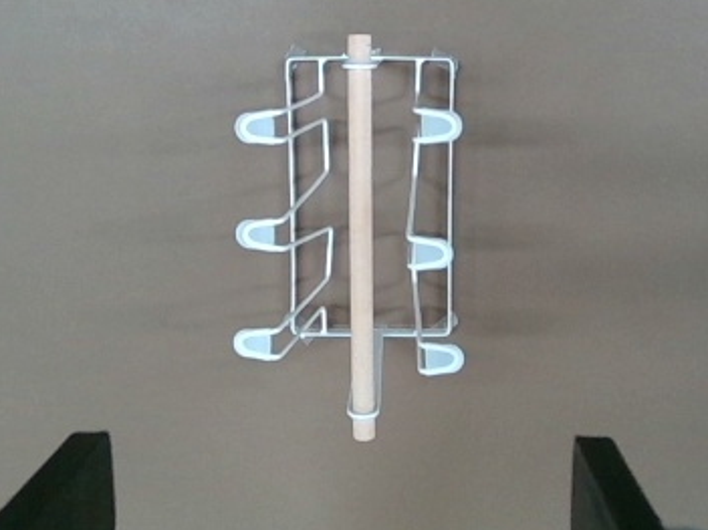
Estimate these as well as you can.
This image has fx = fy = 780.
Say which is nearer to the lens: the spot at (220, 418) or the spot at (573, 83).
spot at (573, 83)
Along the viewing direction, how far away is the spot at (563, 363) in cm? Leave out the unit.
66.2
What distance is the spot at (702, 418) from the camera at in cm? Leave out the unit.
66.7
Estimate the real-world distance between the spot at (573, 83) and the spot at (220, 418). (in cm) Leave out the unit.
40.9
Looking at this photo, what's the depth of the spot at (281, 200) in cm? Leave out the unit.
64.2
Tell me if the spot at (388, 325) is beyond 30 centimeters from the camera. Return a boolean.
true
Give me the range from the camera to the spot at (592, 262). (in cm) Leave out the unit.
63.7
